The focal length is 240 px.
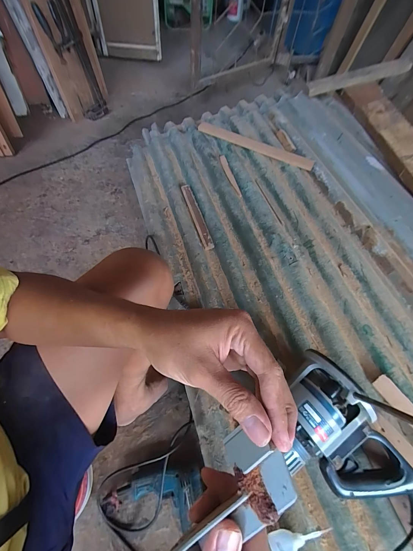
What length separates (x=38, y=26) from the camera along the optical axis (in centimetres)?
126.1

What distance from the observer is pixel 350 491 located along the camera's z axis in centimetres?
42.5

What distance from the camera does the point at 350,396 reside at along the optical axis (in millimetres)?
403

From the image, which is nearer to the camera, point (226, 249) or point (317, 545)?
point (317, 545)

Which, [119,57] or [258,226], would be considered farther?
[119,57]

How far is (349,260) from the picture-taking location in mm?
698

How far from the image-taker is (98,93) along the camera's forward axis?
1.55 m

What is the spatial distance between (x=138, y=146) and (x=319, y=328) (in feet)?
3.21

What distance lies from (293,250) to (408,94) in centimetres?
157.4

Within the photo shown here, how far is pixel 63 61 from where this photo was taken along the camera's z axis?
1380mm

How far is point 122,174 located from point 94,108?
73.2 cm

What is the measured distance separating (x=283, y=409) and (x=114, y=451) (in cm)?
65.7

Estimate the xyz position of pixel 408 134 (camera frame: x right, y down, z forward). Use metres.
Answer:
(0.681, -0.474, 0.824)

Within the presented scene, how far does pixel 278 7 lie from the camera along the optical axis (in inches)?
60.13

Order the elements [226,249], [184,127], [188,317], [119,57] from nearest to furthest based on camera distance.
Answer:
[188,317] < [226,249] < [184,127] < [119,57]

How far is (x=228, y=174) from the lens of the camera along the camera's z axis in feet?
2.82

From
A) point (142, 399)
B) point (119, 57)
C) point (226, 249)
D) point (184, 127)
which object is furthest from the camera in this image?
point (119, 57)

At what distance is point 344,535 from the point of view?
17.02 inches

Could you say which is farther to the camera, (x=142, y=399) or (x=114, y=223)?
(x=114, y=223)

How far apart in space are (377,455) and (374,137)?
3.167 feet

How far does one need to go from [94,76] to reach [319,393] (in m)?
2.13

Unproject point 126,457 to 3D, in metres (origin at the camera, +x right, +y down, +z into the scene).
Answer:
(-0.207, 0.472, 0.636)

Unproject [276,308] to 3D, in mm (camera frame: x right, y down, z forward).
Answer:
(184, 87, 647)
